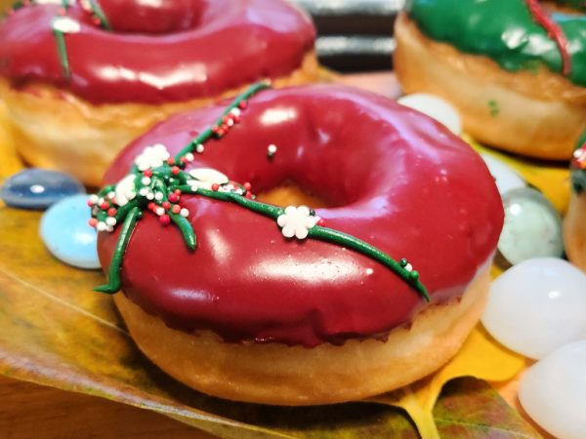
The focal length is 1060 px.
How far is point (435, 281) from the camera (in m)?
0.211
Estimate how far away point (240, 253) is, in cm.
21.0
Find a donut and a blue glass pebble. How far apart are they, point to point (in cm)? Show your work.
Donut: at (297, 258), depth: about 20.8 cm
Blue glass pebble: at (70, 232), depth: about 25.9 cm
Offset across the image: about 5.5 cm
Depth offset = 25.9 - 20.8 = 5.1 cm
Straight-line distance = sqrt(offset across the image^2 + depth offset^2) = sqrt(5.5^2 + 5.1^2) = 7.5 cm
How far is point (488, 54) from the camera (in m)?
0.290
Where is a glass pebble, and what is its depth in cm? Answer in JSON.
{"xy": [529, 226], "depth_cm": 26.1}
